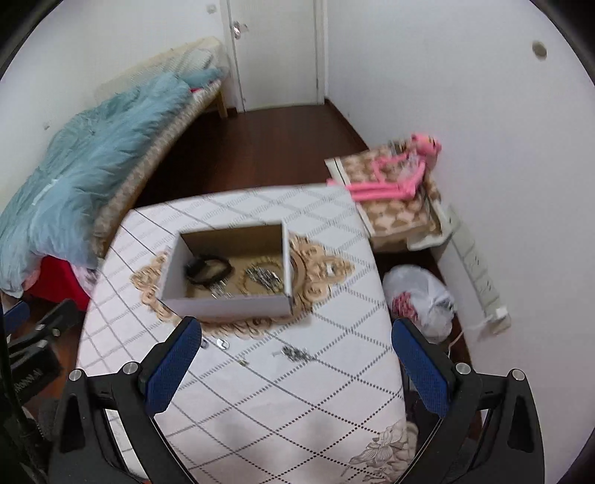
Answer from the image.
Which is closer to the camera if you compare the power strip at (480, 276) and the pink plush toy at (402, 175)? the power strip
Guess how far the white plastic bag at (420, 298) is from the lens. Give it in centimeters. about 59.4 cm
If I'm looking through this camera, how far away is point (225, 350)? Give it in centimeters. about 29.1 cm
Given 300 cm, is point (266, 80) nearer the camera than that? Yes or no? yes
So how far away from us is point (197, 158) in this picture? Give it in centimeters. about 149.6 cm
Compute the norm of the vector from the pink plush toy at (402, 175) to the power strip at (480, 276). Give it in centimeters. about 44.9 cm
